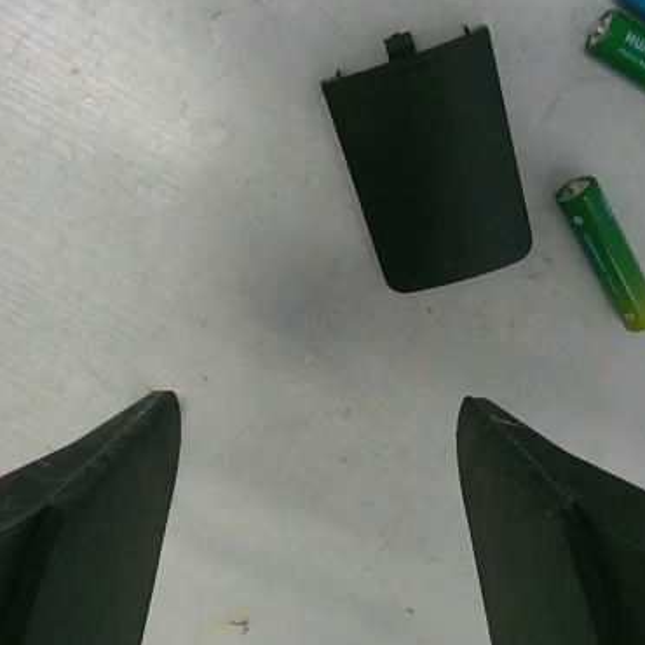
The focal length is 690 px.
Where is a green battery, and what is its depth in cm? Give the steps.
Pixel: (607, 253)
Endpoints: (590, 264), (629, 244)
Span in pixels = sqrt((629 - 590)^2 + (264 - 244)^2) = 44 px
True span: about 1.0 cm
Depth = focal length * true span / span in pixels = 690 * 1.0 / 44 = 15.7 cm
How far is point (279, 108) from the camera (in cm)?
16.0
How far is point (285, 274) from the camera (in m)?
0.181
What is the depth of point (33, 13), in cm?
15.1
